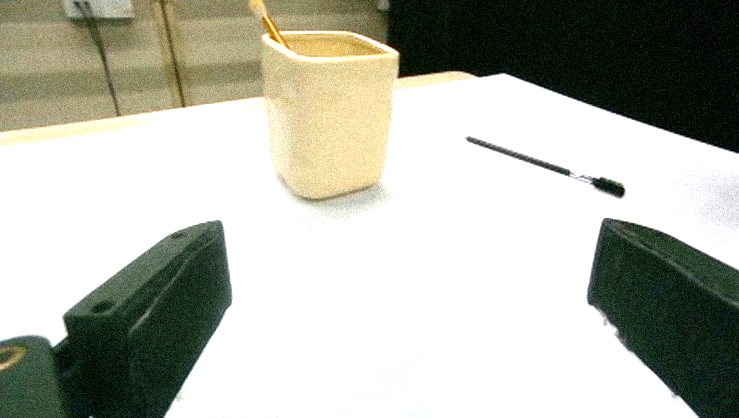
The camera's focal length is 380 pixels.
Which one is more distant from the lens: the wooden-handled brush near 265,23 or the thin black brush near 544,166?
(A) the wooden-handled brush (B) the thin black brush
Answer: (B)
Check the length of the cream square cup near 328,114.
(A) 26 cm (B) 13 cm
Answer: (B)
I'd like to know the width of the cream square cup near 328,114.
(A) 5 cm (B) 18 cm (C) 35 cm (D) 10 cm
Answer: (D)
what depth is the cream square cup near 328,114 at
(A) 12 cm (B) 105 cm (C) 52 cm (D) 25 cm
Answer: (D)
